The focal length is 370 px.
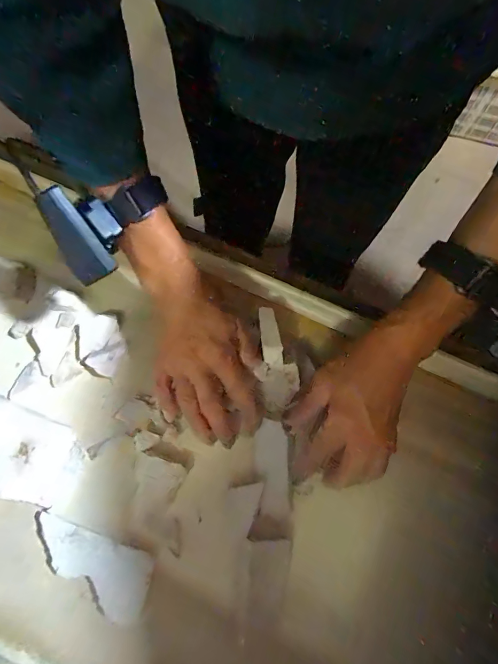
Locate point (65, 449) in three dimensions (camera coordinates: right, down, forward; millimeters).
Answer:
(-175, 112, 356)

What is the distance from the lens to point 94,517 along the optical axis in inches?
13.28

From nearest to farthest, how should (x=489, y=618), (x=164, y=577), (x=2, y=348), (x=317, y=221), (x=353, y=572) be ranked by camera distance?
1. (x=489, y=618)
2. (x=164, y=577)
3. (x=353, y=572)
4. (x=2, y=348)
5. (x=317, y=221)

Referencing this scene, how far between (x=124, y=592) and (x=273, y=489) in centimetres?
15.2

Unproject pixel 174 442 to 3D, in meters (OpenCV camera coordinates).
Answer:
(-0.073, 0.109, 0.364)

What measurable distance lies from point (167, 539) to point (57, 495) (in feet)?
0.36

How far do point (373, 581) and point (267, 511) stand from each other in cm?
11.7

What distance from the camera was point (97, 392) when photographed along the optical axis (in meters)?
0.38

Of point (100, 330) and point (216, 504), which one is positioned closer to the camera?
point (216, 504)

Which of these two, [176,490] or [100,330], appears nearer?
[176,490]

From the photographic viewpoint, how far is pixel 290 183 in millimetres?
565

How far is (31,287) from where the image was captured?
42.8 centimetres

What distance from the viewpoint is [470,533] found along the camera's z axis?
303 millimetres

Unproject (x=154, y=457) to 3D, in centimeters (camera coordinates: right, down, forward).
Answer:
(-9.2, 12.1, 35.9)

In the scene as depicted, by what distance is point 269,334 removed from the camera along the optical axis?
1.213 ft

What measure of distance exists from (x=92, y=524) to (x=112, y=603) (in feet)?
0.21

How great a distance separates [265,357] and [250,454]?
0.09 meters

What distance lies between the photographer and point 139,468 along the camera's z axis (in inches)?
14.01

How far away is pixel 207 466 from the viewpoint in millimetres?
357

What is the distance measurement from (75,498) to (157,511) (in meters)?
0.08

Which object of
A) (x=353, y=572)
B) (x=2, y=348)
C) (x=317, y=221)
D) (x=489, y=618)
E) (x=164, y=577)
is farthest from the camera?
(x=317, y=221)

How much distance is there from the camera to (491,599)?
26.5 centimetres

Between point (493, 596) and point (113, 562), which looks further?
point (113, 562)
